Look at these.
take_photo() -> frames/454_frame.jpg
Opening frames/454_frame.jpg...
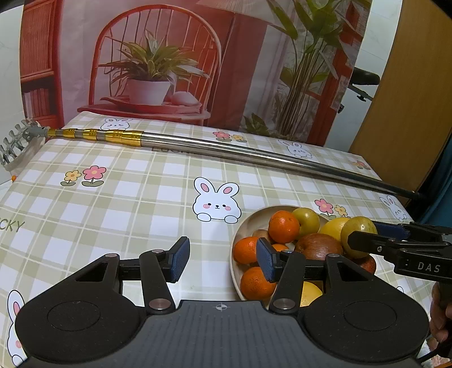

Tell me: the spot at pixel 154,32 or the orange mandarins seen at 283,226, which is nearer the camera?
the orange mandarins seen at 283,226

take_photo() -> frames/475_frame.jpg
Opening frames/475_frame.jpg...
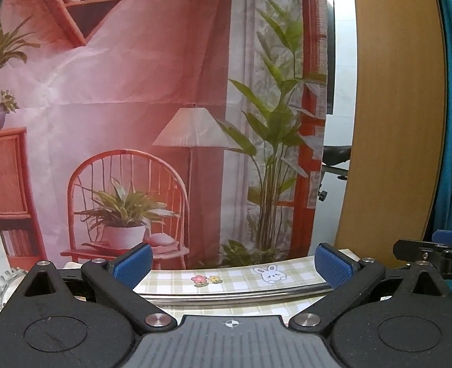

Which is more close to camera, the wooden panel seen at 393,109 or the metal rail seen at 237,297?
the metal rail

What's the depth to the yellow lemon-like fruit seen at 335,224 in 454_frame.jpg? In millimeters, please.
246 mm

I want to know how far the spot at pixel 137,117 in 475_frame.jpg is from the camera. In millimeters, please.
716 mm

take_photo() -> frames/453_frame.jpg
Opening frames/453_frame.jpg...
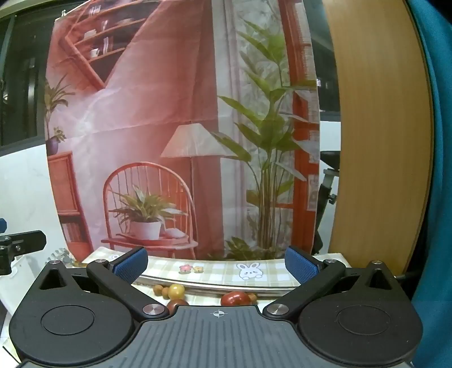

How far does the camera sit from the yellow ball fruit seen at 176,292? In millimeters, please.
494 mm

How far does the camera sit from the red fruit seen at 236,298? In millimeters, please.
439 mm

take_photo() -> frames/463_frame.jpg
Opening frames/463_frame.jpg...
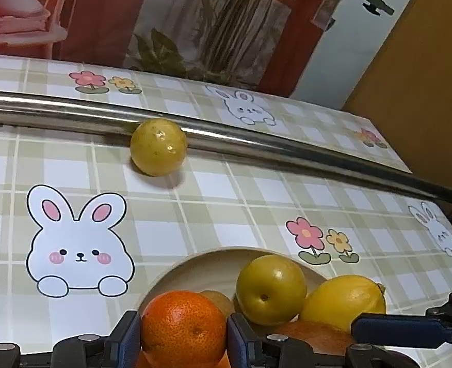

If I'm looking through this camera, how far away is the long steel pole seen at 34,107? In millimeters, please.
292 mm

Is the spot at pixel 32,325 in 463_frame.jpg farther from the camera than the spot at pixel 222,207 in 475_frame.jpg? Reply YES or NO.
NO

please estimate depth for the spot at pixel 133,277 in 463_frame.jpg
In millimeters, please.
241 mm

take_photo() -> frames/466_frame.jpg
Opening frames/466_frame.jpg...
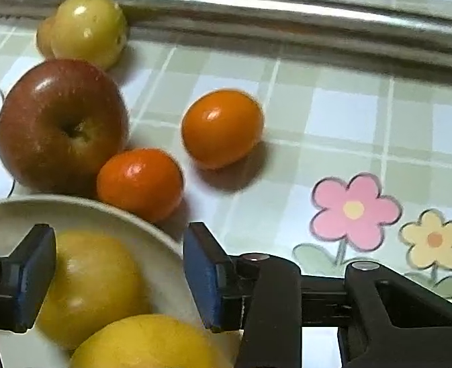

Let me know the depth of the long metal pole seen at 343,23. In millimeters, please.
263 mm

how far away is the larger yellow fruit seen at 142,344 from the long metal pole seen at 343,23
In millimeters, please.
203 mm

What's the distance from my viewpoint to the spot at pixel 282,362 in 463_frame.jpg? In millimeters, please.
95 mm

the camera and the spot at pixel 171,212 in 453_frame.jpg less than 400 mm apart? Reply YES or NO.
NO

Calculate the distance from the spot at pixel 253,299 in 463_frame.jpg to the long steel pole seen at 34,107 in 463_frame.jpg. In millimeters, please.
232 mm

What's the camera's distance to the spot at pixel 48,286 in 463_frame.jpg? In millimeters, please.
208 mm

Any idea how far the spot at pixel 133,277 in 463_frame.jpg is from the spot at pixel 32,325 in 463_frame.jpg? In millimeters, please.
75 mm

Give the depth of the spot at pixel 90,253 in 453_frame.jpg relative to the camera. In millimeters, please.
938 mm

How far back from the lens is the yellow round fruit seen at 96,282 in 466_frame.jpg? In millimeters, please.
174 mm

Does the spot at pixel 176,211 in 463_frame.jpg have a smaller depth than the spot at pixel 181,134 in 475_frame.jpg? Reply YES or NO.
YES

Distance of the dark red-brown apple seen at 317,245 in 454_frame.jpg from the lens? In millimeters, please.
211 mm

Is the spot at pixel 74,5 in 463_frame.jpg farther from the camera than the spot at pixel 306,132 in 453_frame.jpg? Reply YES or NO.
NO

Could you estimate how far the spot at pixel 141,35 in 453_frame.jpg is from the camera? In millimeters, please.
632 mm

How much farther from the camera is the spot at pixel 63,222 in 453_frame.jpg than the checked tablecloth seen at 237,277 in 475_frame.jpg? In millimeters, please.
222 mm

